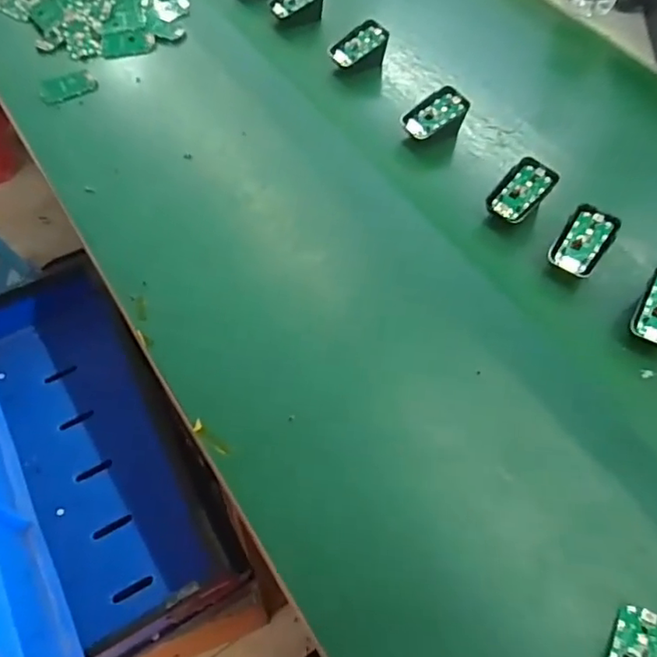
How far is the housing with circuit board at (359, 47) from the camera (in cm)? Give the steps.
Opposite edges: (329, 50), (385, 50)
Actual size ≈ 6.9 cm
Size in pixels = 385 - 329 = 56 px
Focal length ≈ 550 px
Depth = focal length × actual size / size in pixels = 550 × 6.9 / 56 = 67.8 cm
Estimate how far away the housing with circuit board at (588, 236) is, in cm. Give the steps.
Opposite edges: (602, 211), (563, 271)
Actual size ≈ 6.7 cm
Size in pixels = √((602 - 563)² + (271 - 211)²) = 72 px
Depth = focal length × actual size / size in pixels = 550 × 6.7 / 72 = 51.2 cm
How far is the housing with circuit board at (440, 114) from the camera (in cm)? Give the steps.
Opposite edges: (411, 138), (463, 96)
Actual size ≈ 7.5 cm
Size in pixels = √((463 - 411)² + (138 - 96)²) = 67 px
Depth = focal length × actual size / size in pixels = 550 × 7.5 / 67 = 61.6 cm
